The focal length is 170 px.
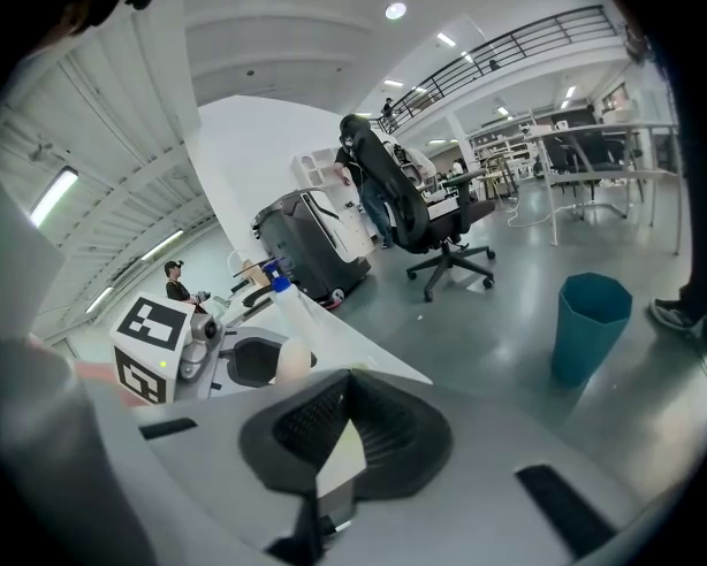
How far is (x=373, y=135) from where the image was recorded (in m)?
0.617

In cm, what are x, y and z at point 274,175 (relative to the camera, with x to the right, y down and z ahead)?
(-113.0, -155.7, 213.9)

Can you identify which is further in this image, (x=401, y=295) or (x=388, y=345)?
(x=401, y=295)

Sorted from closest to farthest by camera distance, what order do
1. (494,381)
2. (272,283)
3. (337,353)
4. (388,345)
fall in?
(337,353), (272,283), (494,381), (388,345)

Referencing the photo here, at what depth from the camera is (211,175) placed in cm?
125.3

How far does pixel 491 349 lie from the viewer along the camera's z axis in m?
0.557

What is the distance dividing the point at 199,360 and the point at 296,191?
1521mm

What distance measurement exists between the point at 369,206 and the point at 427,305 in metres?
1.674

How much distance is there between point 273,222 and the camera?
1.297 m

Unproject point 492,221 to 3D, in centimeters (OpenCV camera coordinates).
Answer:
(156.0, -69.4, 159.5)

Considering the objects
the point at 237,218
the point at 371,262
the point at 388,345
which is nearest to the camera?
the point at 388,345

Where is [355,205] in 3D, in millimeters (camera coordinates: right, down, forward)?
(27, -1142, 2422)

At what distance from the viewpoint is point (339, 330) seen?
1.004ft

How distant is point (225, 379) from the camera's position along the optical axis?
0.126 metres

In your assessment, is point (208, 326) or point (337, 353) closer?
point (208, 326)

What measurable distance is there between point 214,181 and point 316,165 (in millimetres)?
1559

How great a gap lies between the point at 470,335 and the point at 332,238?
1258 millimetres

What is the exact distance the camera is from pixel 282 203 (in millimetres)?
1240

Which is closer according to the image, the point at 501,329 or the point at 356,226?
the point at 501,329

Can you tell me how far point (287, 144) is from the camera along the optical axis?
217.3 centimetres

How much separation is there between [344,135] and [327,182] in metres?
1.932

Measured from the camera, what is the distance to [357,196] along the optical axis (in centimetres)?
277.3

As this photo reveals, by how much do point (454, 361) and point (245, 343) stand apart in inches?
28.20
